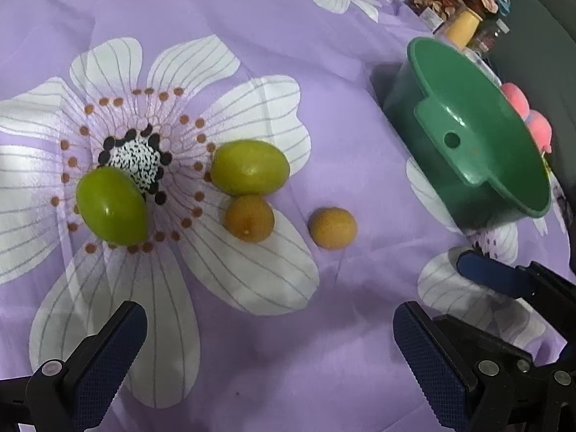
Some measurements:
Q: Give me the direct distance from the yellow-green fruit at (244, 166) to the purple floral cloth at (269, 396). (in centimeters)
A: around 12.3 cm
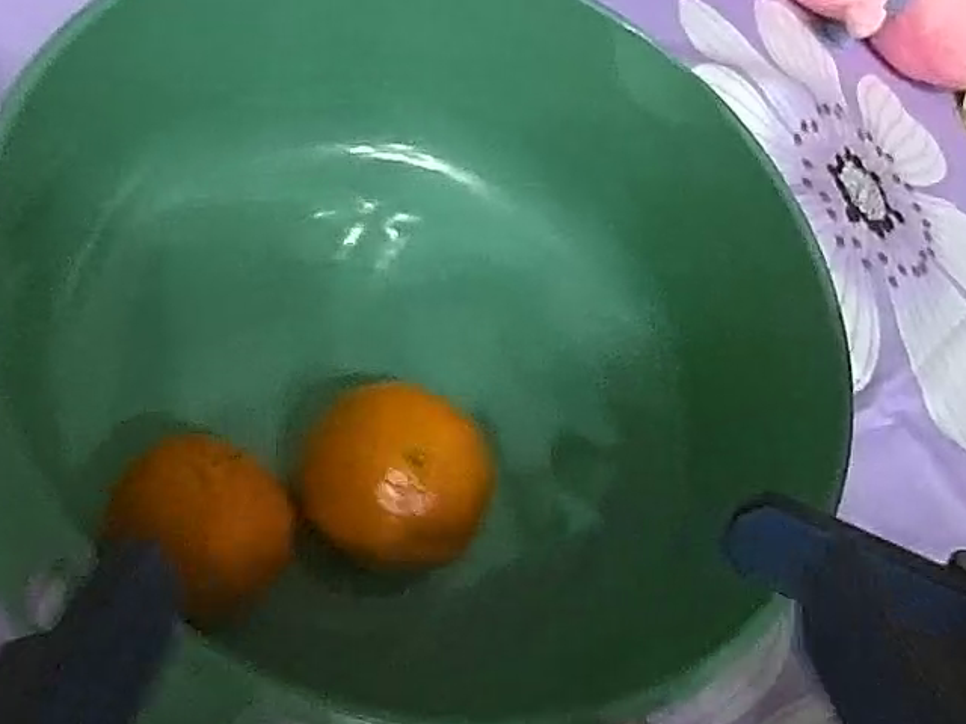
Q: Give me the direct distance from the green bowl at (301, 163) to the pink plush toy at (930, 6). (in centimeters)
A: around 39.7 cm
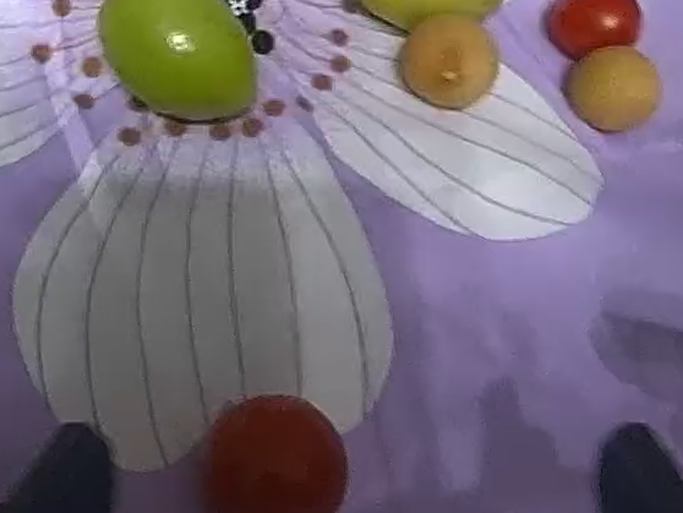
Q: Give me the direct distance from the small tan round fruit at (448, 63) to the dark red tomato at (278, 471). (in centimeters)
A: around 11.7 cm
